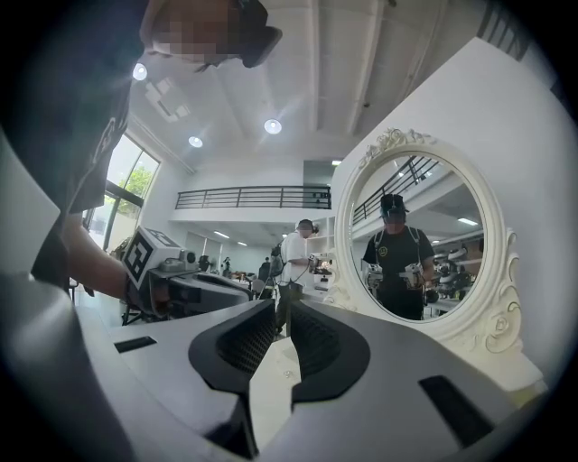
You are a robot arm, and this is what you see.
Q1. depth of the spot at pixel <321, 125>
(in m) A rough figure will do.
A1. 3.4 metres.

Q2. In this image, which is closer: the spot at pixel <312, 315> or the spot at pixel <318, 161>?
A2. The spot at pixel <312, 315>.

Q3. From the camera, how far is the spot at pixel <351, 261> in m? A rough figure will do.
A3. 0.5 metres.

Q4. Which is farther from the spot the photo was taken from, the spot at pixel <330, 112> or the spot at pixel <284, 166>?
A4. The spot at pixel <284, 166>.

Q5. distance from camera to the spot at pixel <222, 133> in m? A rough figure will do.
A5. 3.4 metres.

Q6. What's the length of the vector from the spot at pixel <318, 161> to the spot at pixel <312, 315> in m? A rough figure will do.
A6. 4.9 metres.

